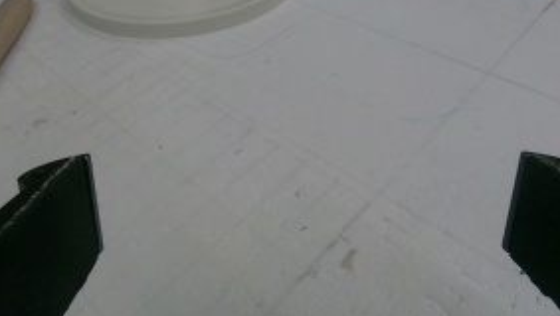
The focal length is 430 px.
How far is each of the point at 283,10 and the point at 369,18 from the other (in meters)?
0.065

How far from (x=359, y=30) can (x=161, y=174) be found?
17.9cm

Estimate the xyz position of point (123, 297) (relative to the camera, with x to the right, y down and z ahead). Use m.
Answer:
(-0.065, 0.058, 0.176)

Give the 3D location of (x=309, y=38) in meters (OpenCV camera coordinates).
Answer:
(0.021, -0.085, 0.306)

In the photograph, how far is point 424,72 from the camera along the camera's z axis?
275 mm

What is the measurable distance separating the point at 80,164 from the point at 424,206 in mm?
164

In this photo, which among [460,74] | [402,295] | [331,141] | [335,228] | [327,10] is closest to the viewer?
[402,295]

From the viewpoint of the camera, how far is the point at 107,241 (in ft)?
0.638

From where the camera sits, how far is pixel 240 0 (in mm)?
325

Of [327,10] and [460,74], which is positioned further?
[327,10]

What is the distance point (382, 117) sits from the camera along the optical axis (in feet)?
0.811

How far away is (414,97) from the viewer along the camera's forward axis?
25.8cm

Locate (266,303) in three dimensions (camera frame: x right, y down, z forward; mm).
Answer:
(-6, 59, 174)

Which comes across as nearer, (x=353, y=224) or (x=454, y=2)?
(x=353, y=224)

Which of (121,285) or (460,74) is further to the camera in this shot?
(460,74)

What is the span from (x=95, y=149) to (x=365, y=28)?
0.660 feet

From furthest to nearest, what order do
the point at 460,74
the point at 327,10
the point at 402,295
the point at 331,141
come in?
the point at 327,10, the point at 460,74, the point at 331,141, the point at 402,295

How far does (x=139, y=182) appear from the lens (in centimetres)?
21.9

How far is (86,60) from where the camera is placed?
29.6 centimetres

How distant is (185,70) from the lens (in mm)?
285

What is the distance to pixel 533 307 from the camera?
172 millimetres
